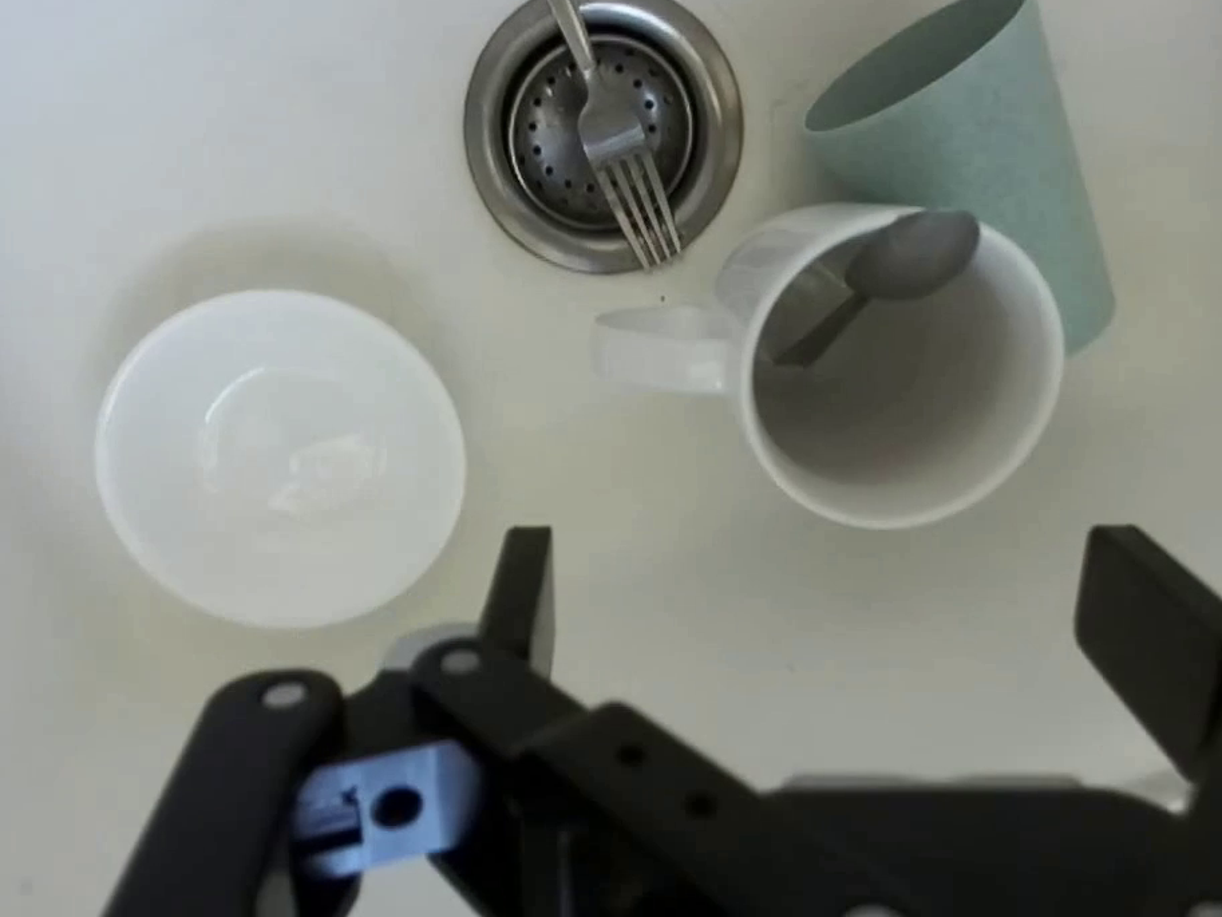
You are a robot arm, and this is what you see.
Range to the white mug in centimetres? Just the number.
=> 36.7
How far is the sink at pixel (732, 649) to the fork at pixel (613, 129) in centimetres? Just the number.
=> 24.7
The white dish and the teal cup: which one is nearer to the camera?
=> teal cup
I'm about to grab the white dish. How wide is it in centimetres? Just the number.
=> 14.5
Distance between the teal cup at pixel (1005, 176) and the white dish at pixel (281, 461) please
Give it in centimetres. Just the number.
=> 30.1
